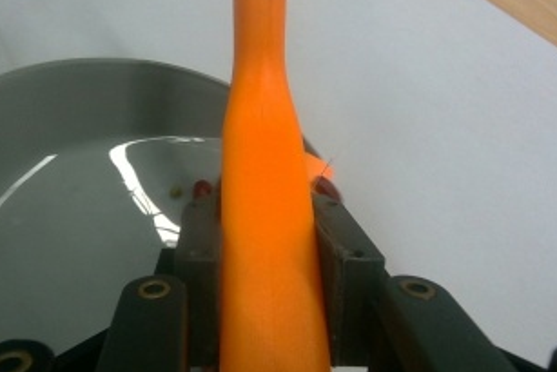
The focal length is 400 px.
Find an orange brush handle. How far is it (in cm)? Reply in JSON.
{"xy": [276, 369], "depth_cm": 7.3}
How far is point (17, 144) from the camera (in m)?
0.19
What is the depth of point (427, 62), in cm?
23.2
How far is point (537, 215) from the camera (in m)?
0.18
